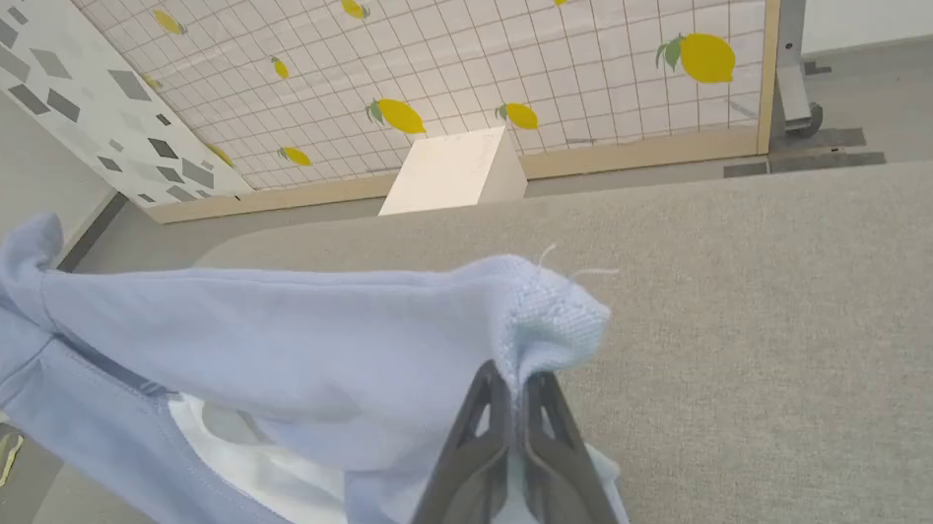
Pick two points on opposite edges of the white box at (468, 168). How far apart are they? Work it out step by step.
Real size ~ 23.8 cm
Edge pixels: (396, 177), (520, 162)
Apparent size = sqrt((520 - 396)**2 + (177 - 162)**2) = 125 px
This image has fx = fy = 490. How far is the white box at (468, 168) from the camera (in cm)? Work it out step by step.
Depth = focal length * real size / apparent size = 490 * 23.8 / 125 = 93.3 cm
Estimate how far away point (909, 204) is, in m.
0.324
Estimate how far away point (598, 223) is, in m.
0.410
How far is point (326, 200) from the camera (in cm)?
121.8
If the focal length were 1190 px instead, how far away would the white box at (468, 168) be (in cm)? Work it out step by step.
Depth = focal length * real size / apparent size = 1190 * 23.8 / 125 = 226.6 cm
